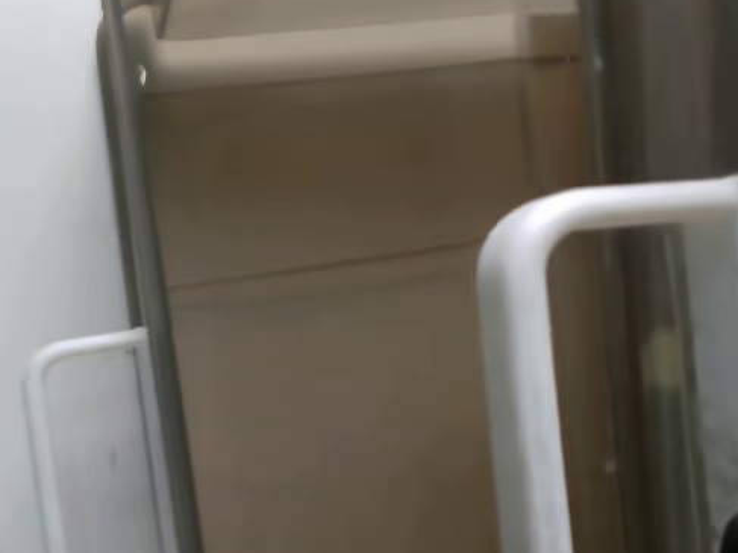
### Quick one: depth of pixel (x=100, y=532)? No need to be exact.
About 32 cm.

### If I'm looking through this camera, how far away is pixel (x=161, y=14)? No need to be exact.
About 29 cm.

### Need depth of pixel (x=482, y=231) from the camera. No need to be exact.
About 35 cm.

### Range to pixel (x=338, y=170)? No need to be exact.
About 34 cm.

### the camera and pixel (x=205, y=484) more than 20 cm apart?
Yes.

